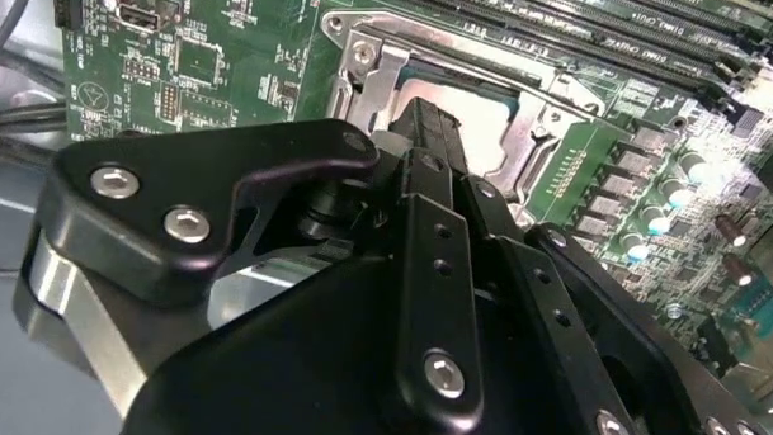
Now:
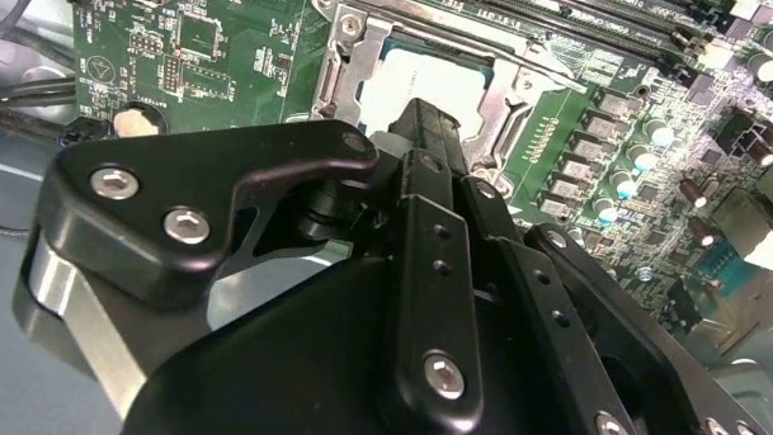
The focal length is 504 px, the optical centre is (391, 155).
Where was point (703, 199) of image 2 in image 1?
[742, 238]
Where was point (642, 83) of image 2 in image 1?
[679, 114]
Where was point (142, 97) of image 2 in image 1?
[138, 125]
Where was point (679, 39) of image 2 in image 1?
[723, 70]
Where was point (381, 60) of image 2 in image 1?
[397, 90]
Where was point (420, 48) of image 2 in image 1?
[439, 78]
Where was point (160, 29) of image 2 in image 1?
[157, 55]
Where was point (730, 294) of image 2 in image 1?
[767, 335]
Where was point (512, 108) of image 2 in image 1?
[537, 141]
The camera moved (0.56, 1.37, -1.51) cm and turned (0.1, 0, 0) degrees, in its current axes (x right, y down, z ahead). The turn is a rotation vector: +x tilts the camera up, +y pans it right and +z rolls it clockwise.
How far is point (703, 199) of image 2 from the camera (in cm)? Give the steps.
Match in image 1: (742, 238)
Lens distortion: small
With the camera's turn undone = (742, 238) rotated by (-0.1, 0, 0) degrees = (742, 239)
Parallax in y = 239 - 199 = 40 px
Pixels from centre = 239 - 155 = 84 px
Depth = (focal length × move down - pixels from centre × move ahead) / parallax = (504 × 1.37 - 84 × (-1.51)) / 40 = (690.48 - (-126.84)) / 40 = 817.32 / 40 = 20.4 cm
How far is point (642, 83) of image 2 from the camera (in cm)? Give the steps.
Match in image 1: (679, 114)
Lens distortion: small
With the camera's turn undone = (679, 114) rotated by (-0.1, 0, 0) degrees = (679, 115)
Parallax in x = 679 - 642 = 37 px
Pixels from centre = 679 - 391 = 288 px
Depth = (focal length × move right - pixels from centre × move ahead) / parallax = (504 × 0.56 - 288 × (-1.51)) / 37 = (282.24 - (-434.88)) / 37 = 717.12 / 37 = 19.4 cm
